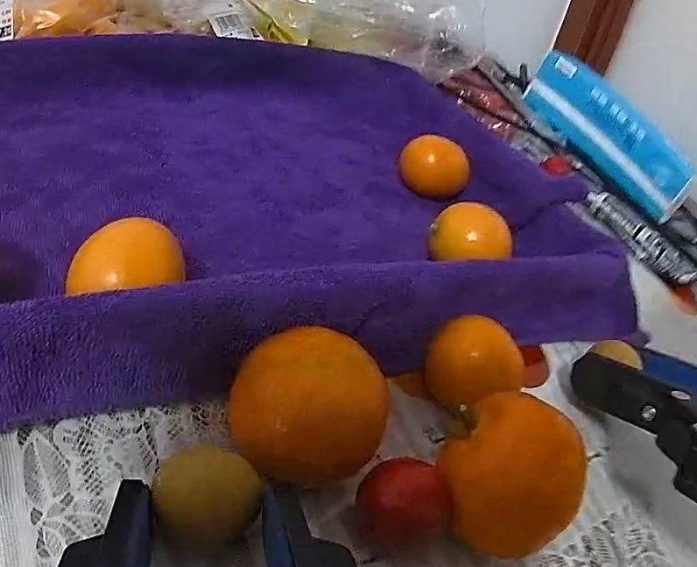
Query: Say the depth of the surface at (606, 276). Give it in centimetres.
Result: Somewhere near 21.7cm.
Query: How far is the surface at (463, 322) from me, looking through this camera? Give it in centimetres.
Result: The depth is 16.8cm.
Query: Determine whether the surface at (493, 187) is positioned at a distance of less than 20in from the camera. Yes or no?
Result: yes
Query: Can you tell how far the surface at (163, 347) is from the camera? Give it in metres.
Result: The depth is 0.120m.
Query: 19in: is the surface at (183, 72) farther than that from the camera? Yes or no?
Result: no
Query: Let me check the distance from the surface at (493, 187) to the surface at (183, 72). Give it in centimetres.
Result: ~17.5cm
